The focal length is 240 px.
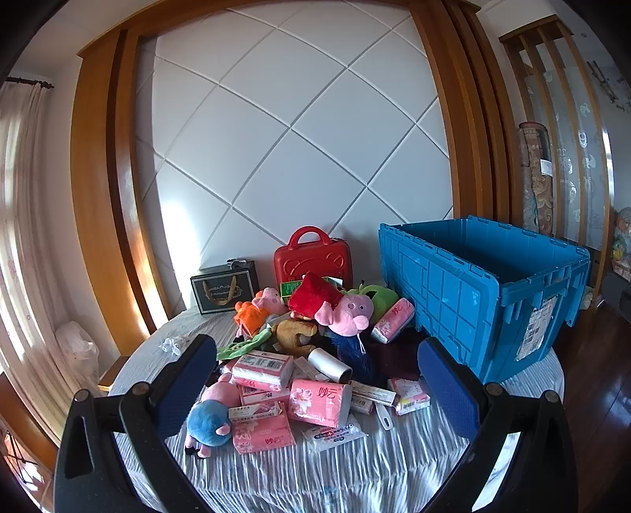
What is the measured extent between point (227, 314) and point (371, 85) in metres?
1.212

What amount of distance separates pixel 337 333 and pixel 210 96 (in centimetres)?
108.7

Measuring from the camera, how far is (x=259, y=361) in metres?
0.488

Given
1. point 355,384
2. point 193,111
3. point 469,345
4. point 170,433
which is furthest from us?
point 193,111

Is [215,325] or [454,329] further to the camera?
[215,325]

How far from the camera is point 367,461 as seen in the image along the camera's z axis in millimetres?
310

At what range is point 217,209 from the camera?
98.4 cm

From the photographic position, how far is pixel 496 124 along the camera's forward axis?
2.726 ft

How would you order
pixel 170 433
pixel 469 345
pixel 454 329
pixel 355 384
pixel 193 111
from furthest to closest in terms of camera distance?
pixel 193 111
pixel 355 384
pixel 454 329
pixel 469 345
pixel 170 433

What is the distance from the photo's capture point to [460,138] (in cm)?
88.2

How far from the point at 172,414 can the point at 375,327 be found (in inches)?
20.73

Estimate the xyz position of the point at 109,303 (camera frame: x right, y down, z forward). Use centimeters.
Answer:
(-102.7, 22.0, 86.9)

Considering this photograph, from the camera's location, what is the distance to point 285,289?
30.26 inches

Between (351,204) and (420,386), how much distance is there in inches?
31.29

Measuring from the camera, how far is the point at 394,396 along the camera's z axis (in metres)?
0.397

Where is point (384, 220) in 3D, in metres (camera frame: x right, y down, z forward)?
(0.316, -0.167, 1.069)

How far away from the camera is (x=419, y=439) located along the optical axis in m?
0.329

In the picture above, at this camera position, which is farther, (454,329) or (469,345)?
(454,329)

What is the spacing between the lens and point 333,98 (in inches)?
35.69

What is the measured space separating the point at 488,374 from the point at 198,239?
1.137m

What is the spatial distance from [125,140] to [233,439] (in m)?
1.185

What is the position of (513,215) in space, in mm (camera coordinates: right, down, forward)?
(1059, -233, 968)
